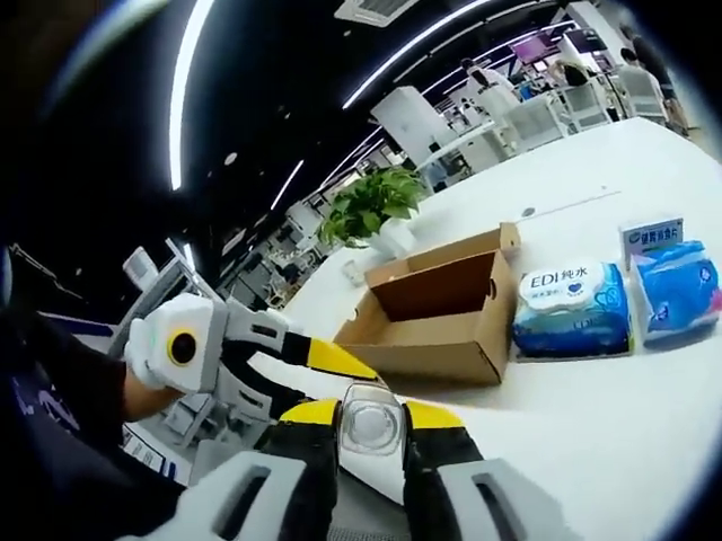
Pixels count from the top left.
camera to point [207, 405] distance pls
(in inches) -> 62.9 inches.
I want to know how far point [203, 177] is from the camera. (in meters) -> The camera is 2.471 meters from point [203, 177].
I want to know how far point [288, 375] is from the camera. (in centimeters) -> The depth is 69.1 centimeters.
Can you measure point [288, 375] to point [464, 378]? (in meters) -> 0.592 meters or so.
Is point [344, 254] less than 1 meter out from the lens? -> No
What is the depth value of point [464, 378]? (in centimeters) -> 26.6 centimeters.
